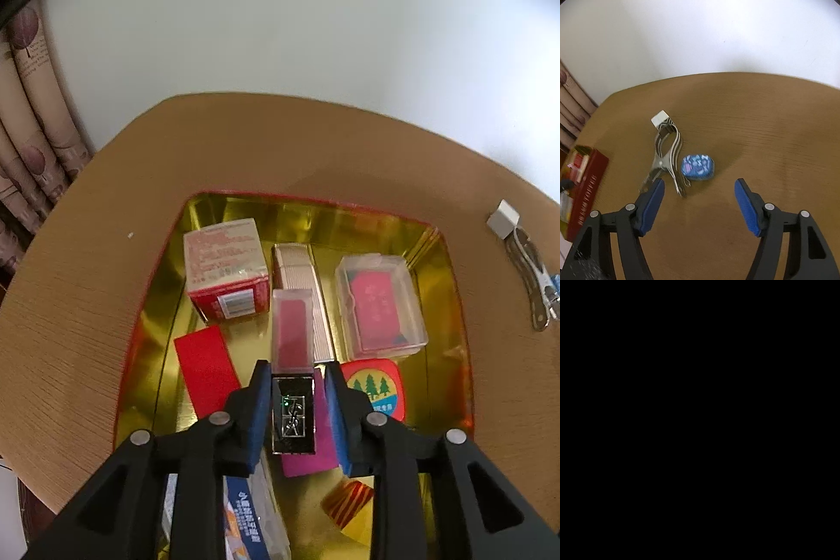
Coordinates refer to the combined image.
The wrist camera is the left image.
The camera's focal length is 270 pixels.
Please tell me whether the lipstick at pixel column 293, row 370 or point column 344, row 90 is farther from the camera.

point column 344, row 90

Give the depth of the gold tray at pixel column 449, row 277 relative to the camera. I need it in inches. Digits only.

5.6

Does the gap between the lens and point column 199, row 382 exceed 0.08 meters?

yes

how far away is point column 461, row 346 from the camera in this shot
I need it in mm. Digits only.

119

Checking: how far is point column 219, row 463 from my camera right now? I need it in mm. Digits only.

61

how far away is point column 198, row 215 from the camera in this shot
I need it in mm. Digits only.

172

